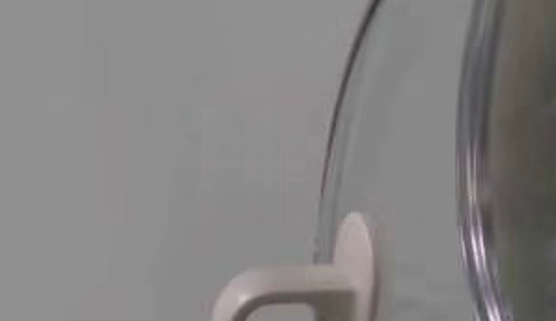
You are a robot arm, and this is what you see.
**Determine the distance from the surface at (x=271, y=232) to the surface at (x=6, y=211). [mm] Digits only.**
251

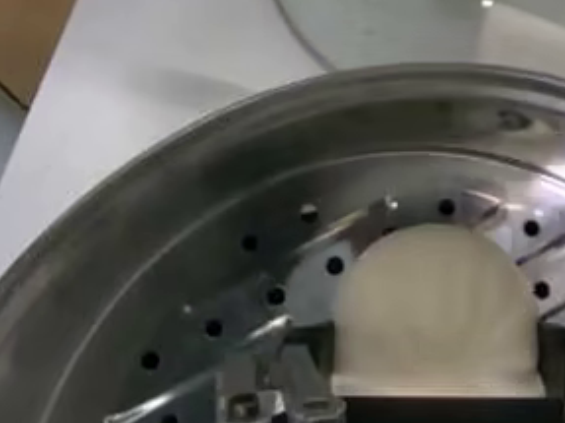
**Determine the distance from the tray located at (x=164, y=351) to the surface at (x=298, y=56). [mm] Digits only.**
234

